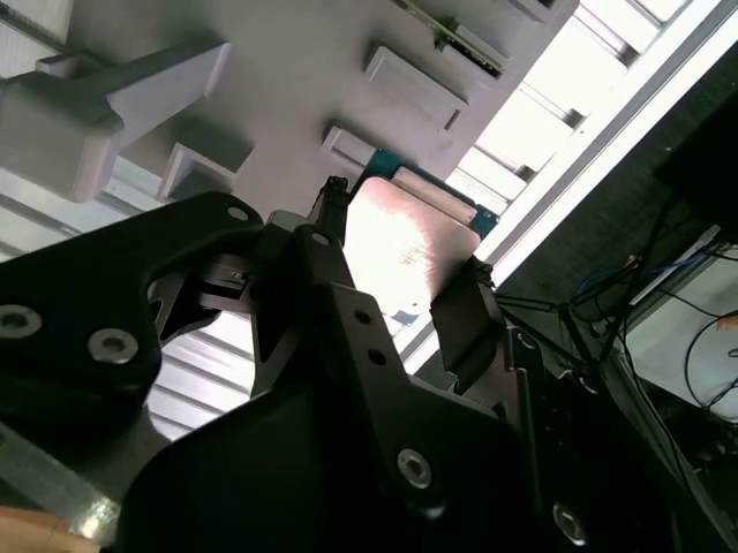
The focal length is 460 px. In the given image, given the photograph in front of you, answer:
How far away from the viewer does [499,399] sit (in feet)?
0.325

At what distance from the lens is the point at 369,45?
0.238m

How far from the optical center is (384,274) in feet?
0.488

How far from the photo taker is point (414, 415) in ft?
0.232

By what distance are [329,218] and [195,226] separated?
0.128ft

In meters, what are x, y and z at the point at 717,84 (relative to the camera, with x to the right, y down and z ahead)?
(0.781, -0.423, 1.007)

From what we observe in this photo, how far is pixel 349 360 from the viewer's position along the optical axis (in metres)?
0.075

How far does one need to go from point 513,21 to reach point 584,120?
73 millimetres

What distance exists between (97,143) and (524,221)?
24.7 centimetres

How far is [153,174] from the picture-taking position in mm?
289

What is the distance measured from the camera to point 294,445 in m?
0.067

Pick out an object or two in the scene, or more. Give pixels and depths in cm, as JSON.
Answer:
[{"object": "grey fixture plate", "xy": [290, 69], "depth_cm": 24.6}, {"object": "cpu", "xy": [404, 247], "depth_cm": 14.3}]

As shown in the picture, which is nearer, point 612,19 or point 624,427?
point 624,427

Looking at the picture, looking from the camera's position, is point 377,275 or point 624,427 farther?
point 377,275

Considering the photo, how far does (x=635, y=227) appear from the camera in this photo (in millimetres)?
1211

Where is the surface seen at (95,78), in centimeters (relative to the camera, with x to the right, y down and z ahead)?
(-8.6, -6.2, 14.4)

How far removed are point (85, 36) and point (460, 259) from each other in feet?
0.778

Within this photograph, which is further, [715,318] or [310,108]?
[715,318]
